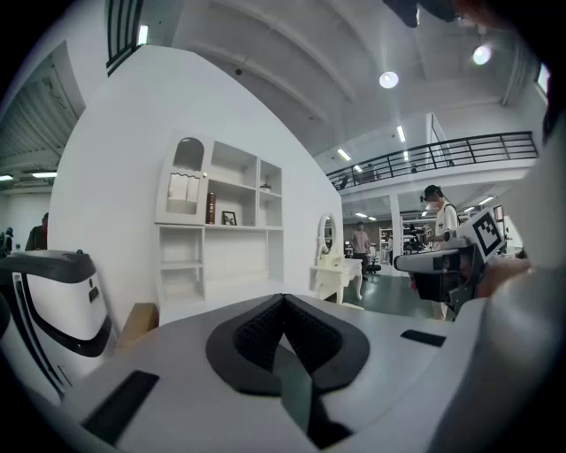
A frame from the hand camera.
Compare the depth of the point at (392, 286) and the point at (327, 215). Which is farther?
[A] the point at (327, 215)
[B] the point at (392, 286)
[B] the point at (392, 286)
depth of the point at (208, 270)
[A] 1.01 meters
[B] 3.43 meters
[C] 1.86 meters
[A] 1.01 meters
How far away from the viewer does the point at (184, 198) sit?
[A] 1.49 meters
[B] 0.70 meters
[B] 0.70 meters
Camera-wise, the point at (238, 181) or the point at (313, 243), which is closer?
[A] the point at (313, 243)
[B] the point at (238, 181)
[B] the point at (238, 181)
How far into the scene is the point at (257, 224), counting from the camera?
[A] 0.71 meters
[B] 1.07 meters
[B] 1.07 meters
